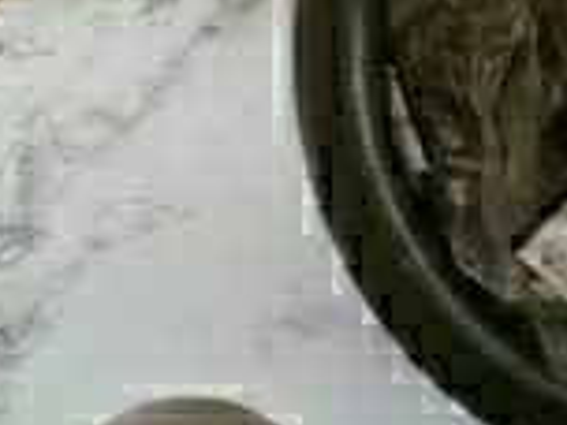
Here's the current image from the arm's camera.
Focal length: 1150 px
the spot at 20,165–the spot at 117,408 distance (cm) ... 8
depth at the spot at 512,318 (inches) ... 8
